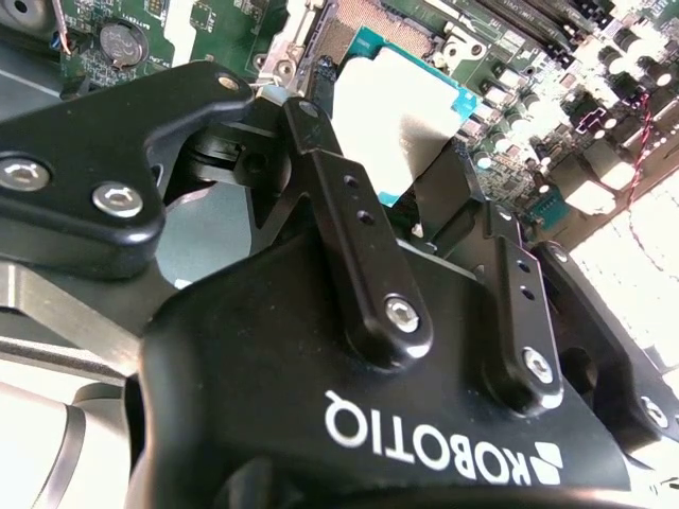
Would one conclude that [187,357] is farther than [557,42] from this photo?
No

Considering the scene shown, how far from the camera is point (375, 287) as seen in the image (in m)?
0.064

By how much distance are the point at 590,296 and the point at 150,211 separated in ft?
0.323

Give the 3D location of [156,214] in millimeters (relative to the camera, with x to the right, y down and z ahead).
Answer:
(-26, -6, 61)

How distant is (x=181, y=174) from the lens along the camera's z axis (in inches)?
3.74

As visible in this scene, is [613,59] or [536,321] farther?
[613,59]

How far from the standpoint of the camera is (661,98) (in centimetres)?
21.5

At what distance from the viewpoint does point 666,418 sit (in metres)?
0.080

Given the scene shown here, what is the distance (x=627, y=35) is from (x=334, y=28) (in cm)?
14.1

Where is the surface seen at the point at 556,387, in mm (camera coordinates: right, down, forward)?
(35, 21, 67)

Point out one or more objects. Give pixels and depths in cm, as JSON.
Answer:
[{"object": "cpu", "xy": [401, 106], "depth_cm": 12.5}]

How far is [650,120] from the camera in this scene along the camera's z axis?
8.59 inches

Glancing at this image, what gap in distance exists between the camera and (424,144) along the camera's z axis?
0.134 m

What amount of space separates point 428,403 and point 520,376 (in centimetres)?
1.6

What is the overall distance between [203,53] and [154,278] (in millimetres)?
189

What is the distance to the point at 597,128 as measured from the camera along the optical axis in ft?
0.751

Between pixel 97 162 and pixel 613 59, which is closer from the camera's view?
pixel 97 162

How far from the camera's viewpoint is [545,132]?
0.242 metres
